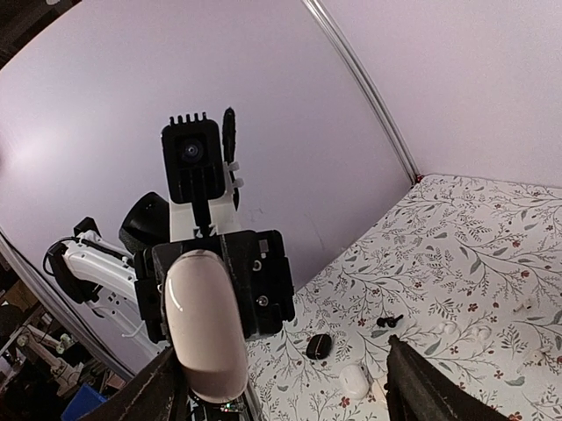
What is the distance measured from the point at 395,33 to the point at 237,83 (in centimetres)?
39.7

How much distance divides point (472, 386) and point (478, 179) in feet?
1.70

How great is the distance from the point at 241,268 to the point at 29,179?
712 millimetres

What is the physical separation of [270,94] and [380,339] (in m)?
0.60

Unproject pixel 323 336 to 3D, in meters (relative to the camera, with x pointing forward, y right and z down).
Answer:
(0.520, 0.077, 0.237)

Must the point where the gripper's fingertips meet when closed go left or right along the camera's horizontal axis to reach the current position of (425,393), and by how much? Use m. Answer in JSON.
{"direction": "right", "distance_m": 0.037}

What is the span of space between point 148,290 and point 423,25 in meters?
0.66

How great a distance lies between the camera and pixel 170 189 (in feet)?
0.57

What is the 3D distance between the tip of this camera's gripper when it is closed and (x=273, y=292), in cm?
9.1

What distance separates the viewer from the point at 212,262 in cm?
9.2

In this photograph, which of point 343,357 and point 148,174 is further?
point 148,174

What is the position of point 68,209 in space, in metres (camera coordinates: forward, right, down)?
(0.595, -0.512, 0.000)

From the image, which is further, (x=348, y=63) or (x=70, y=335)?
(x=70, y=335)

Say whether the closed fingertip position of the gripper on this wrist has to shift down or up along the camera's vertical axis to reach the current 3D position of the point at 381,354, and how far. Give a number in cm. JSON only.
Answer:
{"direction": "down", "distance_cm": 18.6}

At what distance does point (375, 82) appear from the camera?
0.76 metres

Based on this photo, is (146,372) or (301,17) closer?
(146,372)

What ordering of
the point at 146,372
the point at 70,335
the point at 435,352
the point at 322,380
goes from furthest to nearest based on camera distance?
the point at 70,335, the point at 322,380, the point at 435,352, the point at 146,372

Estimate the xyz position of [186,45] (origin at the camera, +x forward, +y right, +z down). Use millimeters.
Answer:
(626, -231, -396)

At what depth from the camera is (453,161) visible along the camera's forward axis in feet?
2.25

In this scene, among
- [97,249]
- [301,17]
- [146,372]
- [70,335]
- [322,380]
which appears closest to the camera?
[146,372]

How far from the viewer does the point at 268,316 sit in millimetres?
172

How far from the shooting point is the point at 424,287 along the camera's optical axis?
0.49 m

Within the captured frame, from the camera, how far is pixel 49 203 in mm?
577

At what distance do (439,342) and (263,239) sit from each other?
361 mm

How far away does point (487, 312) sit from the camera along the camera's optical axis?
36.3 cm

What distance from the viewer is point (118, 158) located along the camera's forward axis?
0.62 m

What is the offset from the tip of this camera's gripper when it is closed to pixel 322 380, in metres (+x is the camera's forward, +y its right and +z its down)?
(0.360, 0.068, 0.241)
